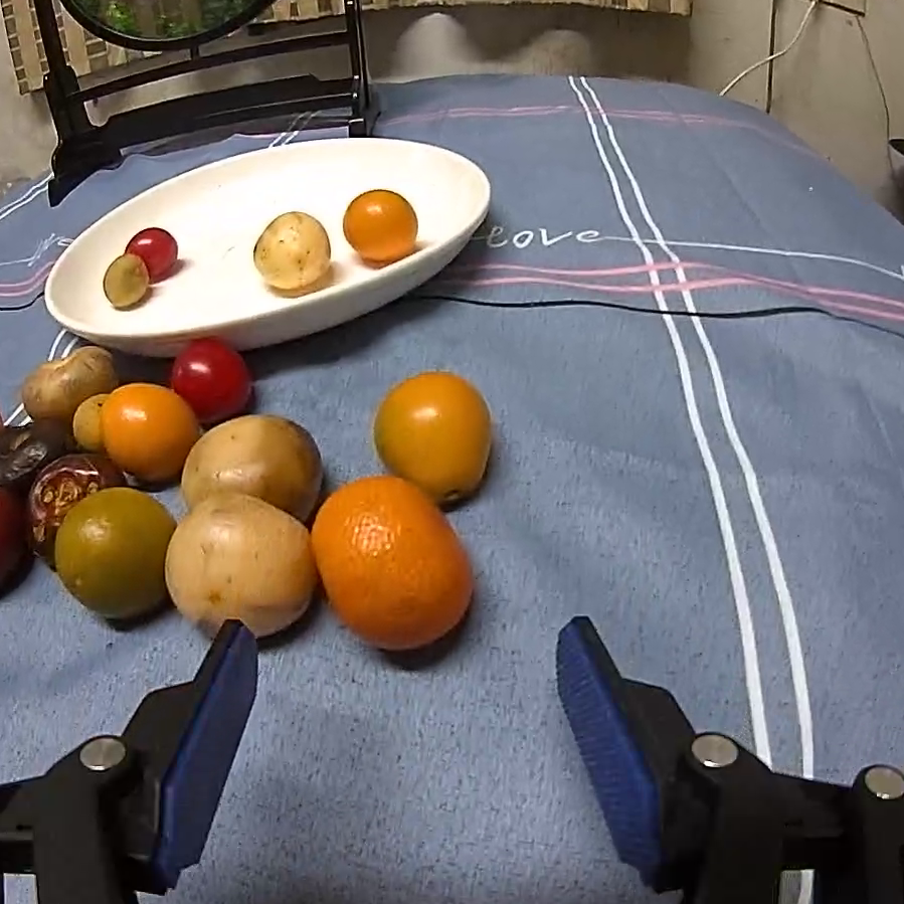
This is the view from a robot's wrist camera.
Prompt: If a cover slid in from the right edge of the image, would the tan fruit at (238,563) be hidden after or before the big orange at (394,563)?
Response: After

Prompt: Which side of centre, left or right, is the only one the tan fruit at (238,563) is present in?
Response: Left

